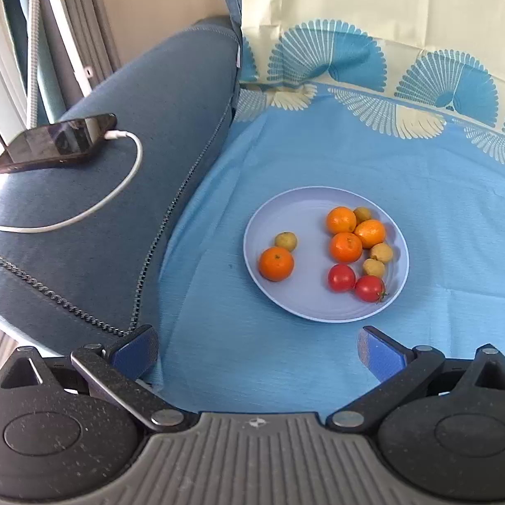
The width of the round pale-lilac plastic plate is 0.191m.
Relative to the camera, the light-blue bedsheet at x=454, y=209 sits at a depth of 0.395m.
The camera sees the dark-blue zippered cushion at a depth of 0.244m.
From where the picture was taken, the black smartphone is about 0.248m away.
